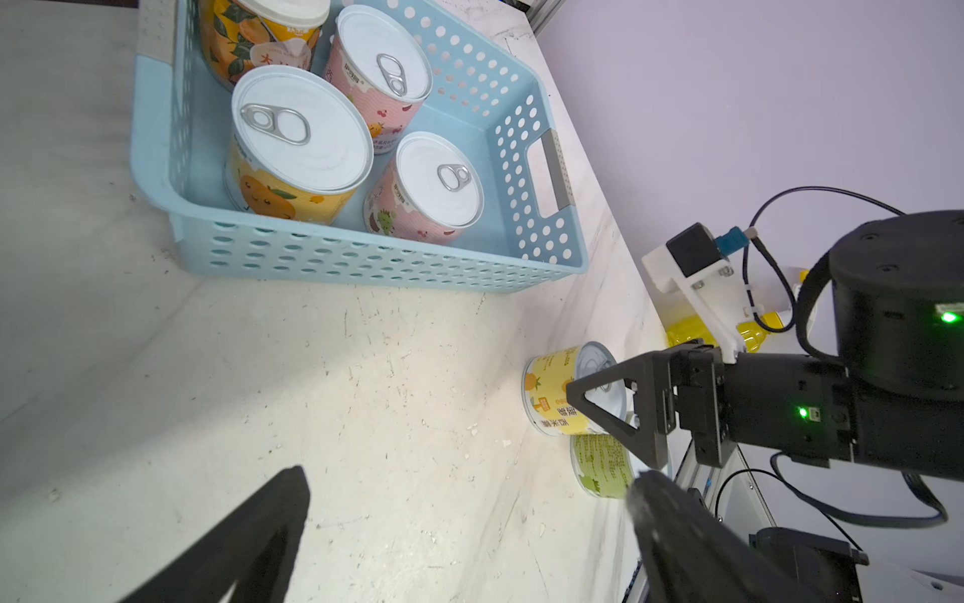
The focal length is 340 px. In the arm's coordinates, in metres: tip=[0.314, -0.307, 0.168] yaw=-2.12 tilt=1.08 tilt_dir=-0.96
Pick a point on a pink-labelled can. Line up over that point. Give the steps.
Pink-labelled can: pixel (423, 204)
Going straight down, the gripper lands at: (323, 486)
Offset right in the image ≈ 0.015 m
Offset up in the image ≈ 0.160 m
Image right, in the arm's axes = (cos(yaw), sin(yaw)) = (cos(-2.12), sin(-2.12)) = (-0.522, -0.853)
Image up, in the arm's axes = (-sin(yaw), cos(yaw)) = (0.853, -0.522)
Move = offset right × image right + offset up × image up = 0.015 × (-0.522, -0.853) + 0.160 × (0.853, -0.522) = (0.129, -0.096) m
New position = tip + move = (0.314, -0.307) + (0.129, -0.096) = (0.443, -0.403) m
Length of the move = √(0.129² + (-0.096)²) = 0.161 m
Already lined up (within 0.02 m)? 0.161 ≥ 0.02, so no
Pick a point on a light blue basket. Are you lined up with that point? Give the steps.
Light blue basket: pixel (467, 59)
Going straight down, the gripper lands at: (323, 486)
Offset right in the image ≈ 0.044 m
Offset up in the image ≈ 0.335 m
Image right, in the arm's axes = (cos(yaw), sin(yaw)) = (cos(-2.12), sin(-2.12)) = (-0.522, -0.853)
Image up, in the arm's axes = (-sin(yaw), cos(yaw)) = (0.853, -0.522)
Move = offset right × image right + offset up × image up = 0.044 × (-0.522, -0.853) + 0.335 × (0.853, -0.522) = (0.263, -0.212) m
New position = tip + move = (0.314, -0.307) + (0.263, -0.212) = (0.577, -0.519) m
Length of the move = √(0.263² + (-0.212)²) = 0.338 m
Lined up (within 0.02 m)? 0.338 ≥ 0.02, so no
